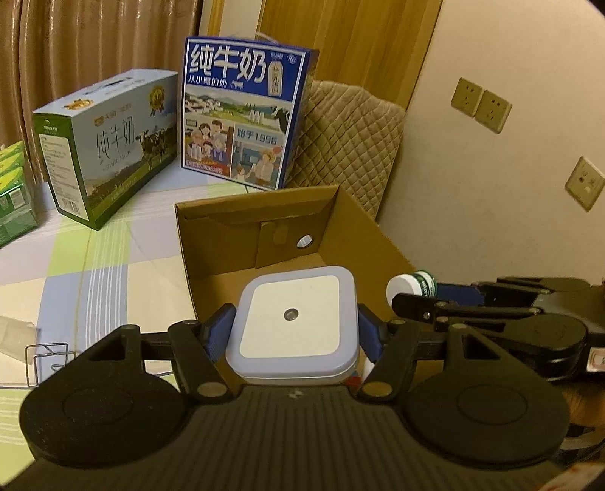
[request] As seen in the photo, which lies farther from the camera: the point at column 503, row 280 or the point at column 431, row 151?
[reply] the point at column 431, row 151
[request] Work out which of the point at column 175, row 218 and the point at column 466, row 297 is closer to the camera.
[reply] the point at column 466, row 297
[request] Camera distance of the point at column 402, row 68 in millimetres?
[reply] 639 millimetres
[request] Of the two, the point at column 87, row 308 and the point at column 428, row 436, which one is farther back?
[reply] the point at column 87, row 308
[request] Could you work out the distance between the point at column 402, row 68 and the point at column 87, row 308 in millimetres?
[reply] 875 millimetres
[request] Distance, the point at column 503, row 280 to the point at column 431, row 151 in millimetres?
[reply] 658 millimetres
[request] The point at column 428, row 436 to the point at column 175, row 218, how far in millimetres?
[reply] 469 millimetres
